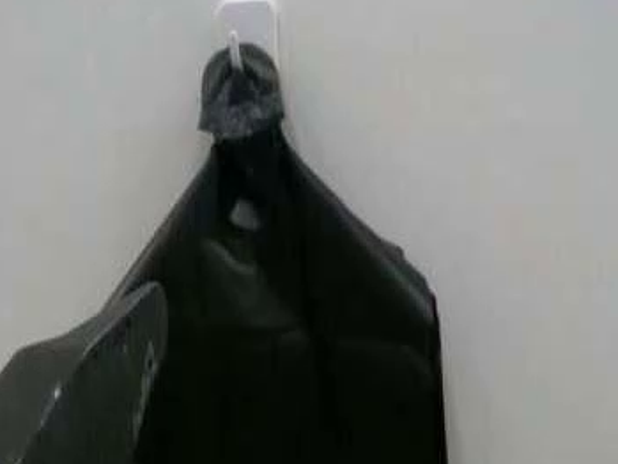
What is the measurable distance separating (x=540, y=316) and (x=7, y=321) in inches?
18.62

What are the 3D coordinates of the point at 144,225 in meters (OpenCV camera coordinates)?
(-0.143, -0.003, 0.514)

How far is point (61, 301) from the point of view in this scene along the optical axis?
0.533 m

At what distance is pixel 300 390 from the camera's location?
467 mm

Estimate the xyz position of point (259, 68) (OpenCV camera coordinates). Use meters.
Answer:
(-0.038, -0.095, 0.462)

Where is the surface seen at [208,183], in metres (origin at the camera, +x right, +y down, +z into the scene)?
(-0.081, -0.028, 0.478)

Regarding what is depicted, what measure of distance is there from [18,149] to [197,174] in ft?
0.562

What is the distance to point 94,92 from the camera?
516 millimetres

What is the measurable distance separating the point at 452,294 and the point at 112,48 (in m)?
0.326

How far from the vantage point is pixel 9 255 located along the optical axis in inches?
21.28

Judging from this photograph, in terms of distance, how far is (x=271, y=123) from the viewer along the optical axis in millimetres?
450

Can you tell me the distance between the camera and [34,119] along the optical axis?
529 mm

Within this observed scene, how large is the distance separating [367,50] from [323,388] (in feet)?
0.675

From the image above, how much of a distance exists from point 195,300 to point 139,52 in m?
0.166

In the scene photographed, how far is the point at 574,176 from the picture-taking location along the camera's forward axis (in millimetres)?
440

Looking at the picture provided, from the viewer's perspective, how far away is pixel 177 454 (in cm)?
48.4

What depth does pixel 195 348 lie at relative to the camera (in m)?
0.478

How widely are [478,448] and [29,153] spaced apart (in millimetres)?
437
